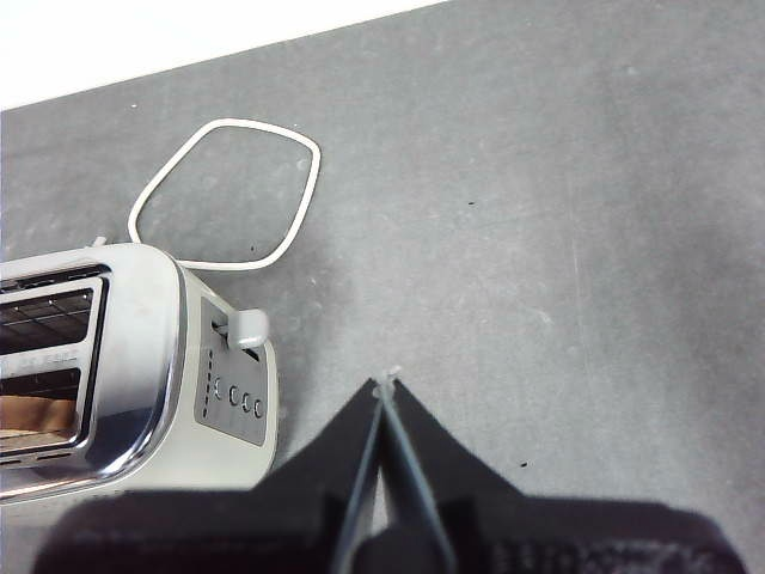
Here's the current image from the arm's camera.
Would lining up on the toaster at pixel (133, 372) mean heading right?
No.
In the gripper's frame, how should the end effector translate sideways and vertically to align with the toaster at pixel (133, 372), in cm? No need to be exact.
Left: 15 cm, down: 9 cm.
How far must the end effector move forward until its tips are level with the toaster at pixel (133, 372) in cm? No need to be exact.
Approximately 15 cm.
